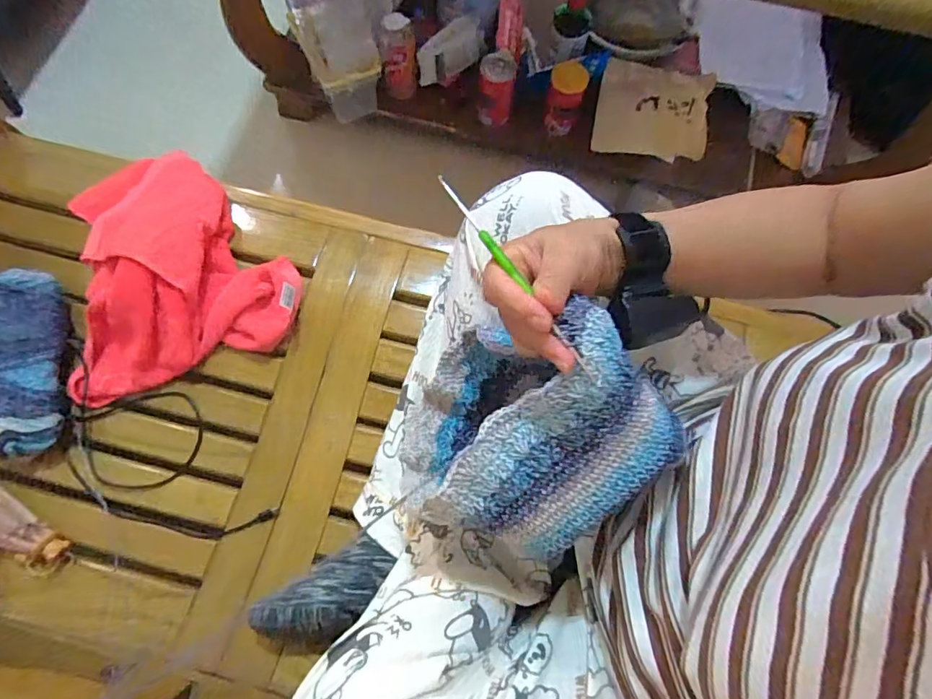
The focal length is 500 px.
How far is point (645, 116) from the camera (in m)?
0.890
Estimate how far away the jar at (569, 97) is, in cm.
90.3
